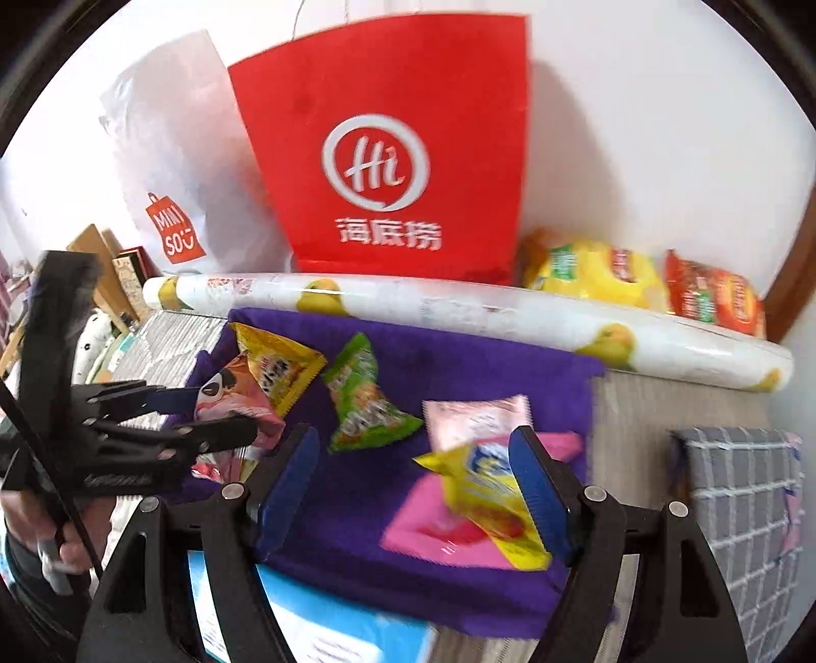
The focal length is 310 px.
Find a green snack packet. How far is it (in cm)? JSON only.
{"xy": [370, 417], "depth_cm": 20.8}
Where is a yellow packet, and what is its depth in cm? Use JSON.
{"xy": [284, 366], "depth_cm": 25.7}
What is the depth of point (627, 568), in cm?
15.1
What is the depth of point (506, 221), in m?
0.22
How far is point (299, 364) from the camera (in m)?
0.27
